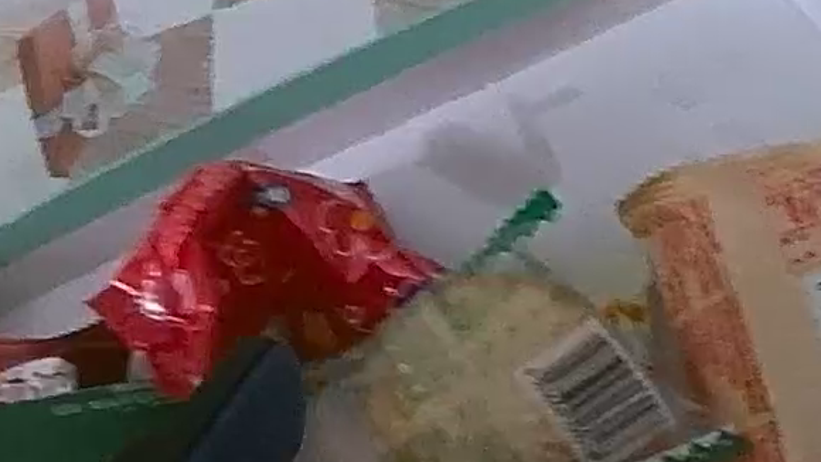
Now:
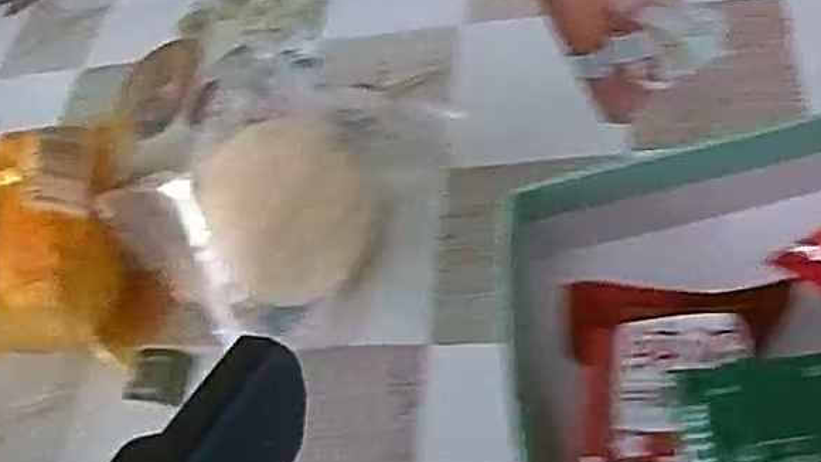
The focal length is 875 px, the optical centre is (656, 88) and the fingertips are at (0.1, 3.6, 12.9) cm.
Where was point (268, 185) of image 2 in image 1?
out of view
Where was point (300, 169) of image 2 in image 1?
out of view
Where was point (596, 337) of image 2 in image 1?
out of view
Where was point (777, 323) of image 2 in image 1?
[127, 361]
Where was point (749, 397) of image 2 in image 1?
out of view
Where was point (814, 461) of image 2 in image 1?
out of view
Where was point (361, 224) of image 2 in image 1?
out of view
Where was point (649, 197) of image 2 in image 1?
[41, 250]
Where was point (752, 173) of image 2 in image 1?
[120, 211]
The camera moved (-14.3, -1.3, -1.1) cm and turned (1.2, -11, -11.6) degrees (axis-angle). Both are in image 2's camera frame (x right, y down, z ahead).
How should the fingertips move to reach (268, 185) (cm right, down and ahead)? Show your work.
Match in image 1: out of view, so can't triangulate
Estimated depth ≈ 23.6 cm
Right of the camera ≈ -11.3 cm
Down from the camera ≈ 2.8 cm
From the fingertips = (right, down, depth) - fingertips = (-11.3, 2.8, 23.6) - (0.1, 3.6, 12.9) = (-11.4, -0.8, 10.7) cm
Between the fingers? no
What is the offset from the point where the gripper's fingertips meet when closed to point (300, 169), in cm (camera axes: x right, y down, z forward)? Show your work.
Match in image 1: out of view, so can't triangulate
Estimated depth ≈ 24.1 cm
Right of the camera ≈ -10.5 cm
Down from the camera ≈ 2.4 cm
From the fingertips = (right, down, depth) - fingertips = (-10.5, 2.4, 24.1) - (0.1, 3.6, 12.9) = (-10.6, -1.2, 11.2) cm
Between the fingers? no
